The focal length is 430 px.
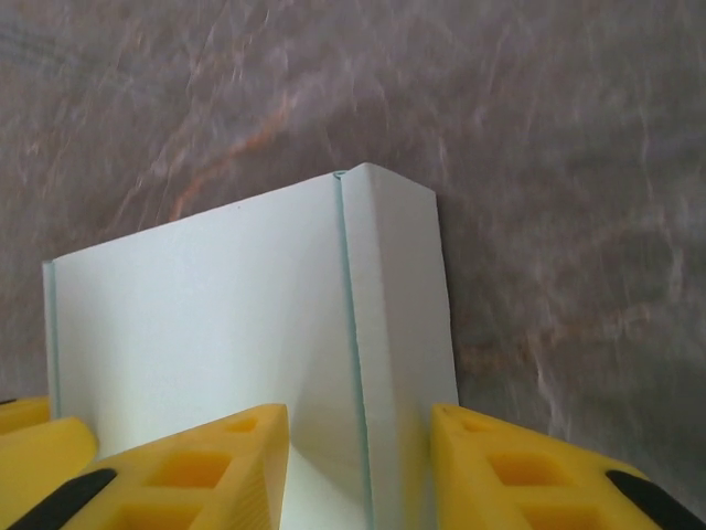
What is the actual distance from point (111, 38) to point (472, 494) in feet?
0.88

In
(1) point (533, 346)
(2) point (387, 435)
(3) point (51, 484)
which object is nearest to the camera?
(2) point (387, 435)

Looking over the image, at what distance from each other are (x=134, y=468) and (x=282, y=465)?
31 millimetres

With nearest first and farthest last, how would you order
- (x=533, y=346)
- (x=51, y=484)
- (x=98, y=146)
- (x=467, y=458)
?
1. (x=467, y=458)
2. (x=533, y=346)
3. (x=51, y=484)
4. (x=98, y=146)

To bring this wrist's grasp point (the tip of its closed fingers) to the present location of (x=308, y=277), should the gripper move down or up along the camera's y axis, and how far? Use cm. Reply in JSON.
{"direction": "up", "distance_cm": 3.1}

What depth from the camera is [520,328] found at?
0.11 meters

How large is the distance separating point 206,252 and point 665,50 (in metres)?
0.12

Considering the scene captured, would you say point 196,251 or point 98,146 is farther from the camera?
point 98,146

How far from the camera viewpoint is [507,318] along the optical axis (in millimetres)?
111

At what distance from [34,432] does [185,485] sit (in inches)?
3.81

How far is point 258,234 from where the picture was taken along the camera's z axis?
0.356ft

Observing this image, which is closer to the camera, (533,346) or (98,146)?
(533,346)

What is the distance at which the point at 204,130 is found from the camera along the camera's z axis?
0.18 metres

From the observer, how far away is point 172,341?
12.6 cm

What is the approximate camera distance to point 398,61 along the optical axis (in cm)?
13.0

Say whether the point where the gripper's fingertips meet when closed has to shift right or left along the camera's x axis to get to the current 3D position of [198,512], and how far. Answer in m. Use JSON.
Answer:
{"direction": "left", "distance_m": 0.021}

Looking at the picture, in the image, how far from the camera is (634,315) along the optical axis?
0.10 meters

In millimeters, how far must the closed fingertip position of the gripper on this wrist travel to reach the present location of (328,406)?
8

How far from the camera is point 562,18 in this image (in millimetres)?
105

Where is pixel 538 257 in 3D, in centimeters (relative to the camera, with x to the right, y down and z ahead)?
(4.5, -0.1, 10.7)

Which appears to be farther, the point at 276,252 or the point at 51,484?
the point at 51,484

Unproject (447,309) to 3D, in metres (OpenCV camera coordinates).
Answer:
(0.025, 0.013, 0.118)

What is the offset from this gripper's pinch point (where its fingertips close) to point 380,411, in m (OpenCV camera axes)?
(0.004, -0.004, -0.005)

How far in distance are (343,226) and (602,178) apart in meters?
0.06

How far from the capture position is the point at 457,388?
0.389 ft

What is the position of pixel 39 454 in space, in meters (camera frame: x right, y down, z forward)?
(-0.097, 0.059, 0.130)
